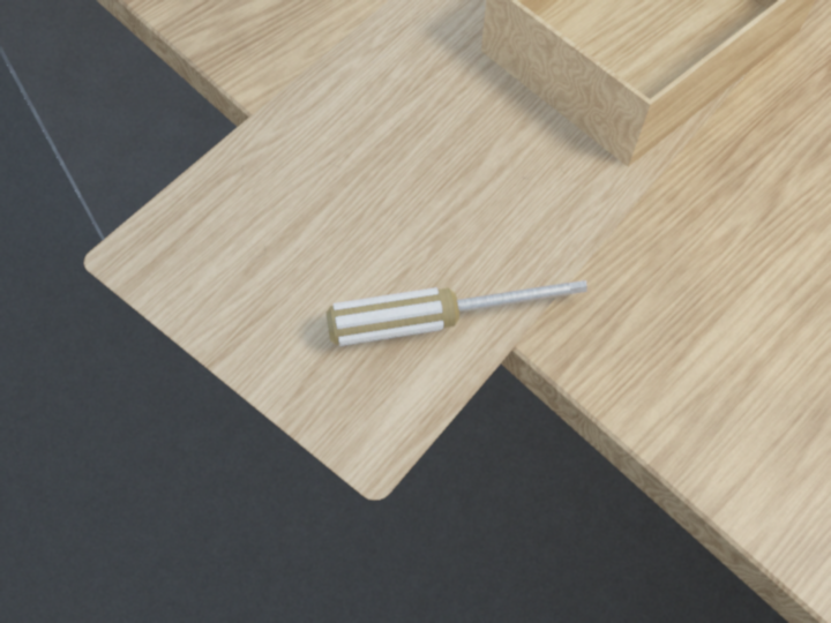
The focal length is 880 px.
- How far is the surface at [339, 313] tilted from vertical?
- approx. 81°
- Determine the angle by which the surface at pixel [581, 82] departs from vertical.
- approx. 0°
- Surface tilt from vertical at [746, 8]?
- approx. 90°
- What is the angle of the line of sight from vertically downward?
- approx. 29°
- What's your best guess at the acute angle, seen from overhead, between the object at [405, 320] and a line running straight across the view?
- approx. 10°
